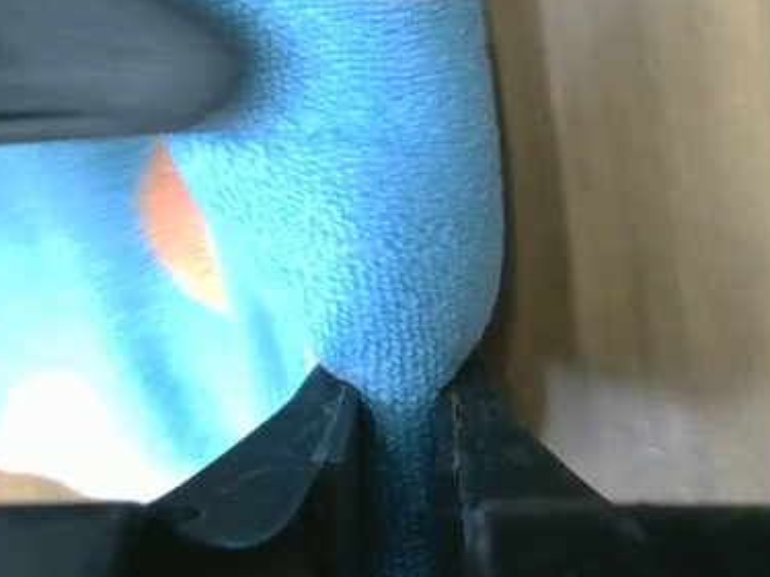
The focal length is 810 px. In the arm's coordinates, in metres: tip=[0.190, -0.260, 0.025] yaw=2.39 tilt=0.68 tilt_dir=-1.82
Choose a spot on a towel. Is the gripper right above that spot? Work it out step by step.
Towel: at (87, 317)
Going straight down, the gripper lands at: (430, 335)
Gap right in the picture ≈ -0.084 m
Gap up in the picture ≈ -0.005 m (measured in the arm's xy plane; from this camera angle, the point appears above the landing spot)
Picture right, in the arm's axes = (cos(yaw), sin(yaw)) = (cos(2.39), sin(2.39)) = (-0.731, 0.683)
Picture up, in the arm's axes = (-sin(yaw), cos(yaw)) = (-0.683, -0.731)
Move = gap right * picture right + gap up * picture up = -0.084 * (-0.731, 0.683) + (-0.005) * (-0.683, -0.731) = (0.065, -0.054) m
Goal = tip + move = (0.190, -0.260) + (0.065, -0.054) = (0.255, -0.314) m
Distance to move = sqrt(0.065^2 + (-0.054)^2) = 0.085 m
Lined up (within 0.02 m)? 0.085 >= 0.02, so no
